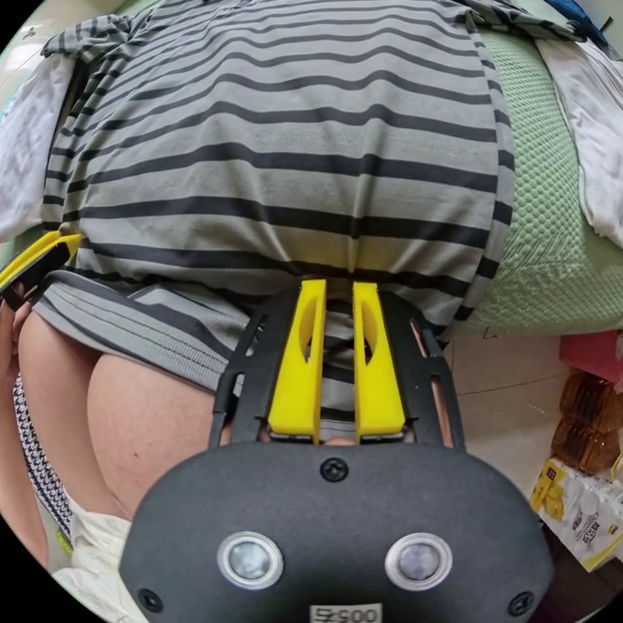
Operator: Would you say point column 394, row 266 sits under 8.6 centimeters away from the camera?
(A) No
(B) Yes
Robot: (A) No
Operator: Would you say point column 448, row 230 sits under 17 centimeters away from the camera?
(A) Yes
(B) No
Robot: (A) Yes
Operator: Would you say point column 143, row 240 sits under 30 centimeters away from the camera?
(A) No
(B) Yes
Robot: (B) Yes
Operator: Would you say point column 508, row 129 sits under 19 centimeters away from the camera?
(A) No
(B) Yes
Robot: (B) Yes
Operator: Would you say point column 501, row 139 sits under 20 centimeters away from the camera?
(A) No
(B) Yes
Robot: (B) Yes
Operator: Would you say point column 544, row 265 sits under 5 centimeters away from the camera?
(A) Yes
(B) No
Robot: (B) No
